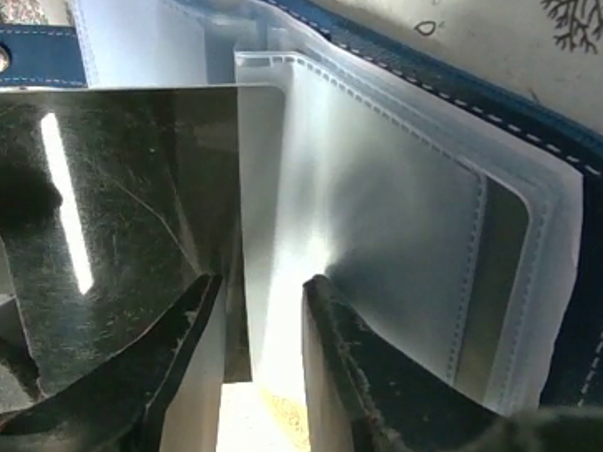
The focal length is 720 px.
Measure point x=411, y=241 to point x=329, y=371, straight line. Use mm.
33 millimeters

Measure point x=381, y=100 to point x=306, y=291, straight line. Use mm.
42 millimeters

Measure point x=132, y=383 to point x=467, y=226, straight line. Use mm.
52 millimeters

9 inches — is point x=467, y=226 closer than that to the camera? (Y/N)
Y

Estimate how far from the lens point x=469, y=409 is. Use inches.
3.1 inches

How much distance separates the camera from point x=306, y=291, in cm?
13.6 centimeters

